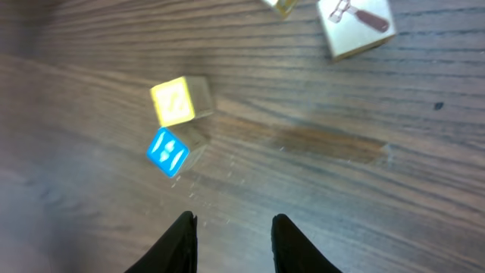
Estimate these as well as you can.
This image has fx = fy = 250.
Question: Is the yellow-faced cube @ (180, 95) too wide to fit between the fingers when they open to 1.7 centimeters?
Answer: yes

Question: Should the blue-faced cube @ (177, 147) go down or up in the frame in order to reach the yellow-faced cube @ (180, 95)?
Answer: up

